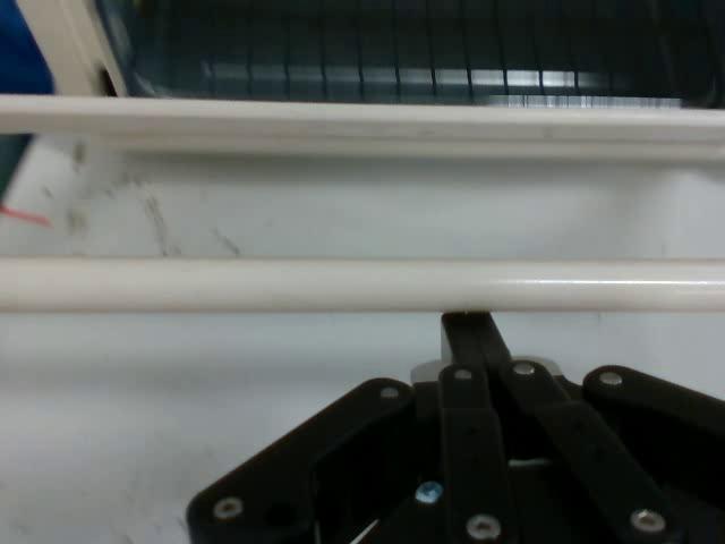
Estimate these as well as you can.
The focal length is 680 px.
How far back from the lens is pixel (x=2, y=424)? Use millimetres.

Its depth is about 370 millimetres.

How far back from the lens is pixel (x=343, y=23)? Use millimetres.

Its depth is about 490 millimetres.

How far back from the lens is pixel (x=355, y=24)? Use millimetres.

Its depth is about 491 millimetres.

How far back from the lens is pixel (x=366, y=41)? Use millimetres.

Its depth is about 488 millimetres.

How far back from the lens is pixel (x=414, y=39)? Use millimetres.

Its depth is about 490 millimetres.

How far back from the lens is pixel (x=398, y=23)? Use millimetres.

Its depth is about 492 millimetres.

